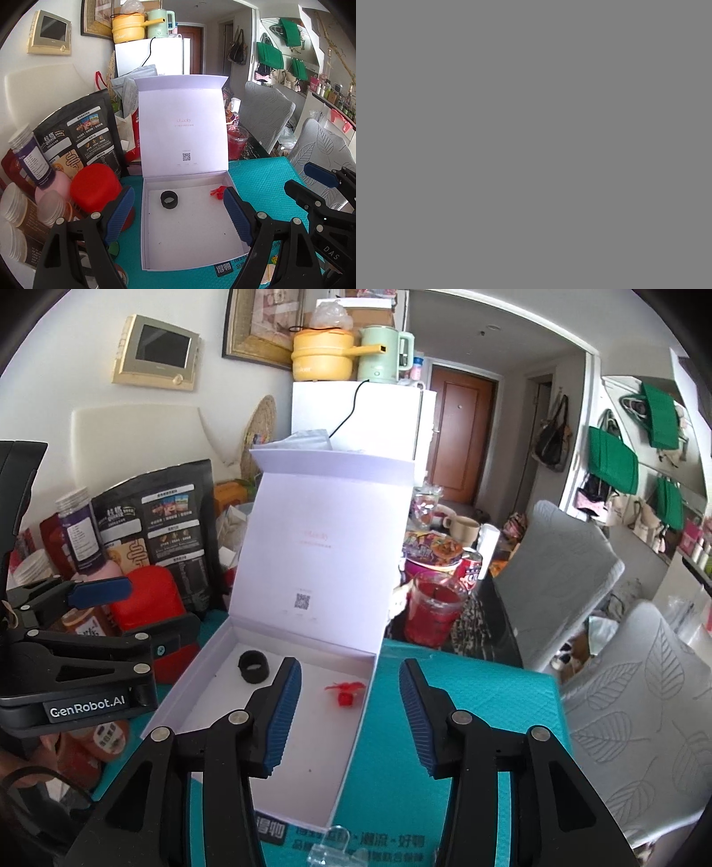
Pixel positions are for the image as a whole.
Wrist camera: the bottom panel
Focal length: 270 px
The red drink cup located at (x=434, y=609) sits 37.4 centimeters from the camera.
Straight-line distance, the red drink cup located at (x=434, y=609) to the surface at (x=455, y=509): 341.9 centimeters.
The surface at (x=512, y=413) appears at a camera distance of 219.3 centimeters.
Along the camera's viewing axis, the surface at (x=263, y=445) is 53.3 centimeters out.
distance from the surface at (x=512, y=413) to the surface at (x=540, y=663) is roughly 304.0 centimeters
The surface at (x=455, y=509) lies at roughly 333.5 centimeters from the camera.
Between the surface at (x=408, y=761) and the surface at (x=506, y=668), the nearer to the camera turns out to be the surface at (x=408, y=761).
